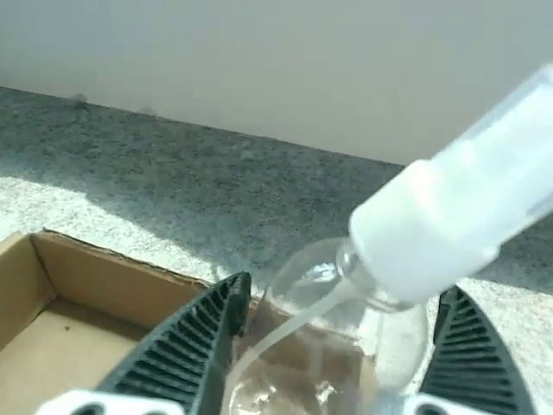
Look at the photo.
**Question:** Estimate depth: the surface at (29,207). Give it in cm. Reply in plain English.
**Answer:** The surface at (29,207) has a depth from the camera of 23.3 centimetres.

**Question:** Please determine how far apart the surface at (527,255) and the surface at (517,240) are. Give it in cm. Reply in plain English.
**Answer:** Taking depth into account, the surface at (527,255) and the surface at (517,240) are 1.3 centimetres apart.

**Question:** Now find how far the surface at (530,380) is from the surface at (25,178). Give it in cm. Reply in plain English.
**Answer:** Between the surface at (25,178) and the surface at (530,380), the distance is 30.7 centimetres.

